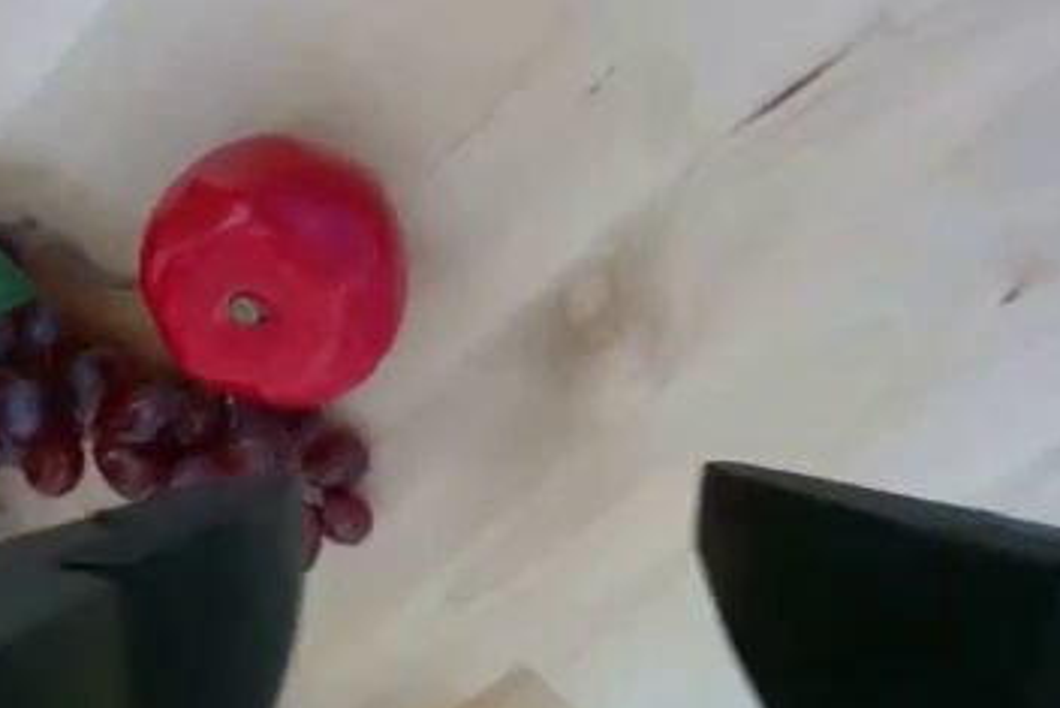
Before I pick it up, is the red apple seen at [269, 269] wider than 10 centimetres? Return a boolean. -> false
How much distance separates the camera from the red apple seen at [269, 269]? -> about 22.9 centimetres
